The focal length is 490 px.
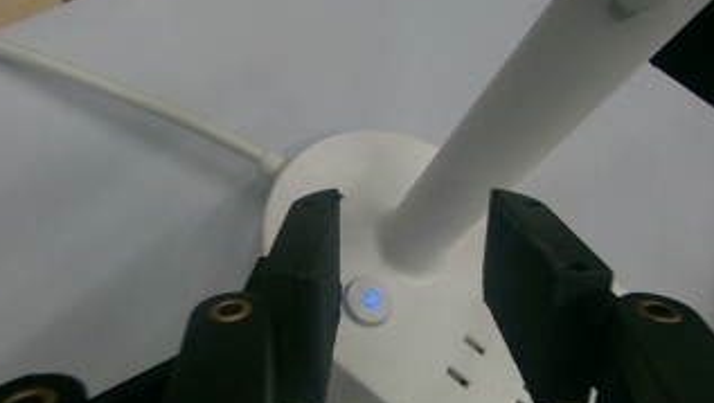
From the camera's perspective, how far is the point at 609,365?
69 mm

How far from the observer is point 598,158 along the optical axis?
0.276 meters

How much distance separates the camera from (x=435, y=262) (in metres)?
0.162

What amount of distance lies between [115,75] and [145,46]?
0.021 meters

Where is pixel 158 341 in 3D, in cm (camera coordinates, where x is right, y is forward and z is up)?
(-6.3, 15.8, -4.5)

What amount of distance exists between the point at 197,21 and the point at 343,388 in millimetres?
180

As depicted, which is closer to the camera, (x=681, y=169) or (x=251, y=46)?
(x=251, y=46)

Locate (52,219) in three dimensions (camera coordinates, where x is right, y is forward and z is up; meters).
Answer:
(-0.103, 0.167, -0.006)

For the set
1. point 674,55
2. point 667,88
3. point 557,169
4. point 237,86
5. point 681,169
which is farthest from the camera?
point 674,55

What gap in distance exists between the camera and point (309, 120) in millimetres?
225

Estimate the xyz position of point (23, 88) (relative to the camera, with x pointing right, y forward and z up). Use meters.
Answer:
(-0.127, 0.189, 0.043)

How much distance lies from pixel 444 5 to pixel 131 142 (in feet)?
0.683

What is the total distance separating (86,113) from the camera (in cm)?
19.1

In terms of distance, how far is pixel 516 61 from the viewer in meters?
0.102

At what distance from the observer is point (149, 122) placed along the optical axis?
0.198 metres

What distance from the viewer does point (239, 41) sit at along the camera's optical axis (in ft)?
0.773

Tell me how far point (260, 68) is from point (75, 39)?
0.077m

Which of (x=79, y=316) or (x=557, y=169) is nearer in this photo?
(x=79, y=316)

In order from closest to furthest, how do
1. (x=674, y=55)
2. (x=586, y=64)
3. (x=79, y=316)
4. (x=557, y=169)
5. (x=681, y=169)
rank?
(x=586, y=64) → (x=79, y=316) → (x=557, y=169) → (x=681, y=169) → (x=674, y=55)

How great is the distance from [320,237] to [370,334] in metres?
0.075

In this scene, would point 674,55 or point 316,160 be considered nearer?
point 316,160

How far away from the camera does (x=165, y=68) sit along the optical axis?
0.215 metres

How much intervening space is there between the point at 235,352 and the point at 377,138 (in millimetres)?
140
